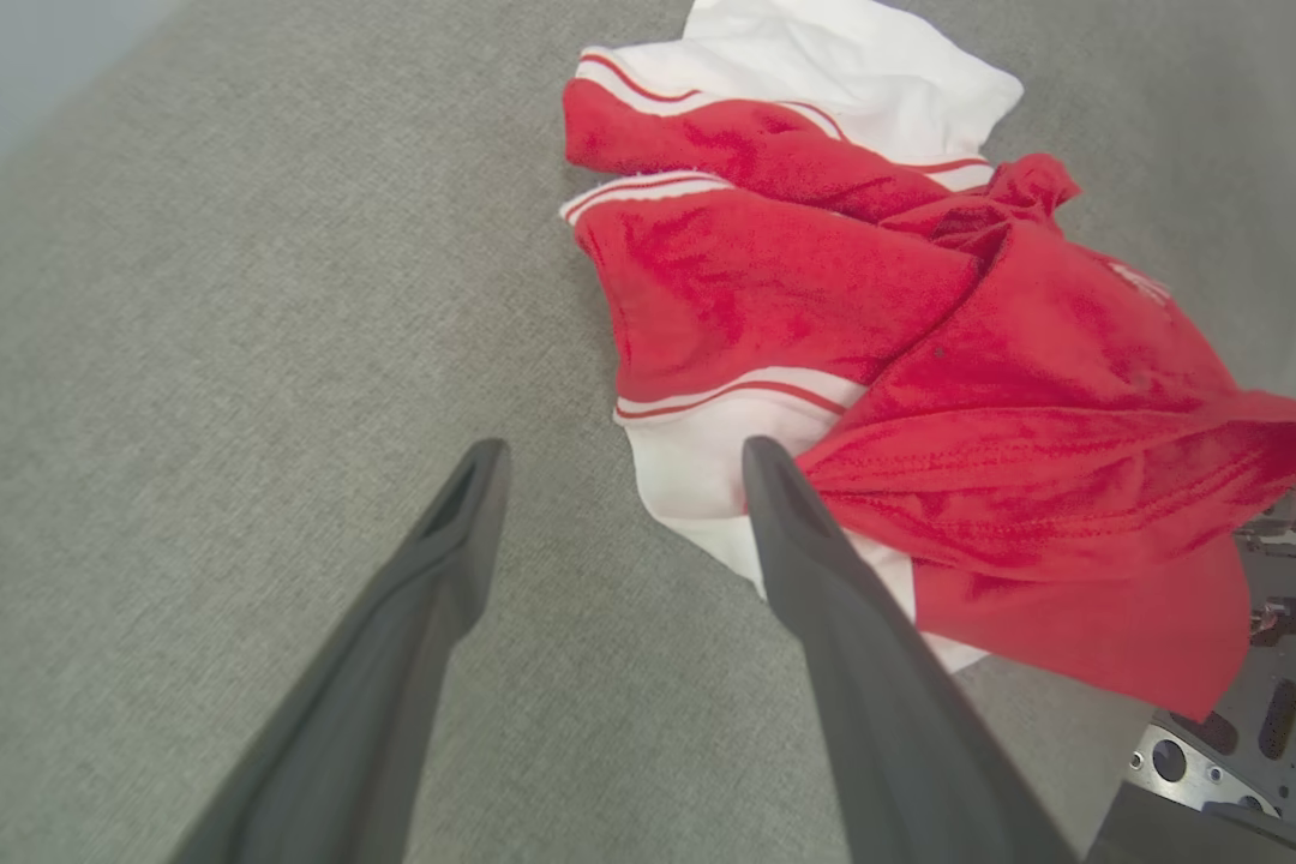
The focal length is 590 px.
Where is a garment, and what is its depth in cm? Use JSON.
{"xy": [904, 361], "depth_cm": 16.4}
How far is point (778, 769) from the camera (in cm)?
17.7
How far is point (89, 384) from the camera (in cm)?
19.4
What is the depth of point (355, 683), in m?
0.060
